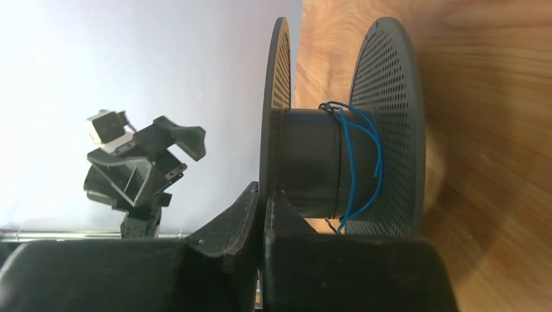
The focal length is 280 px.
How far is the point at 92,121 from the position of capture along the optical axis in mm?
413

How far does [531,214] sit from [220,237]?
0.398 feet

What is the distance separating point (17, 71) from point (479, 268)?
989 mm

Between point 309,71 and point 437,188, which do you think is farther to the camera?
point 309,71

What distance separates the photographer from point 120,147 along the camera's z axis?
0.429 m

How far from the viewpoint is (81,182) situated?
0.866 metres

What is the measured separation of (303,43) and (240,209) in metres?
0.590

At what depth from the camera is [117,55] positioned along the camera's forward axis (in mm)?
711

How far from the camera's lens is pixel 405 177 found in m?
0.130

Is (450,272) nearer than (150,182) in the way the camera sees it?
Yes

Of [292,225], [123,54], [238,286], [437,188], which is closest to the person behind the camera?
[238,286]

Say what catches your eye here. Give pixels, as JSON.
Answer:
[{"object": "cable", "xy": [351, 166]}]

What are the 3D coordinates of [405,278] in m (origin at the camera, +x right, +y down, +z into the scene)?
(0.014, 0.014, 0.030)

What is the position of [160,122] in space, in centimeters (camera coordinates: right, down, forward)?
(-18.6, -5.2, 45.9)

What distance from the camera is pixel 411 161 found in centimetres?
12.5

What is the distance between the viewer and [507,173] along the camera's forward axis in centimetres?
12.0

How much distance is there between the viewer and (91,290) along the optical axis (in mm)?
30

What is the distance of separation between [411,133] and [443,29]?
0.085 metres
